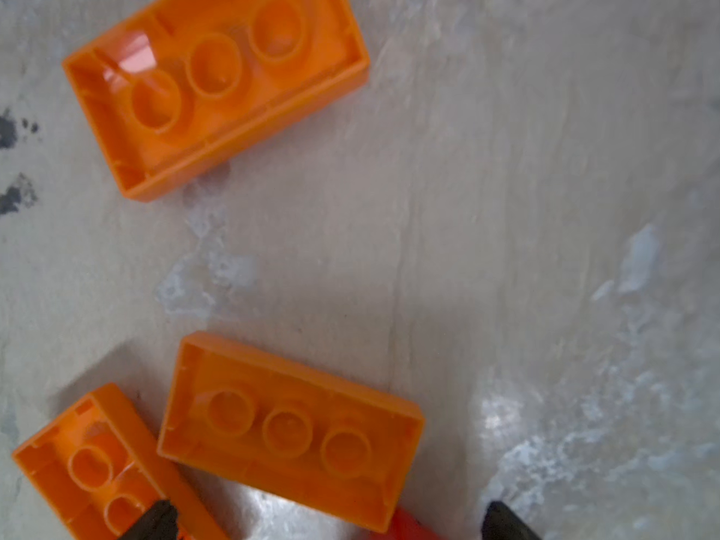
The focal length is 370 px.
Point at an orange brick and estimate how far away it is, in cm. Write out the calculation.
Pixel: (289, 430)
Endpoints: (171, 388), (407, 471)
Size in pixels = sqrt((407 - 171)^2 + (471 - 388)^2) = 250 px
True size ≈ 6.3 cm
Depth = focal length * true size / size in pixels = 370 * 6.3 / 250 = 9.3 cm
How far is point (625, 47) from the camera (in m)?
0.087
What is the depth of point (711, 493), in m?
0.101
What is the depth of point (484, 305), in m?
0.098
